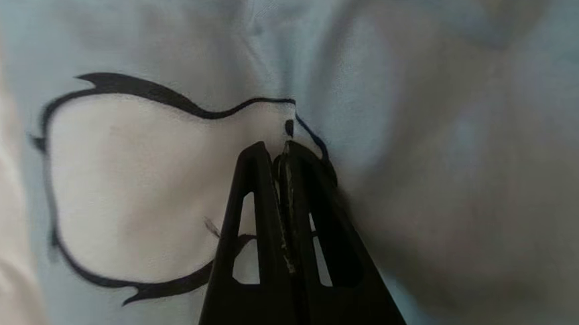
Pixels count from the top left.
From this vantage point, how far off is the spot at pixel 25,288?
Depth: 0.259 m.
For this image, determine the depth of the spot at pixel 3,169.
Close to 0.262 m.
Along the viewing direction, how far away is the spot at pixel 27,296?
It's roughly 0.258 m from the lens.
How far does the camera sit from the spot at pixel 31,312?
Its depth is about 0.258 m.
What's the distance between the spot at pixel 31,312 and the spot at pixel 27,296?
Approximately 0.011 m.
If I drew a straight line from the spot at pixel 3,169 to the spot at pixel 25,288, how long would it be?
Looks like 0.078 m.
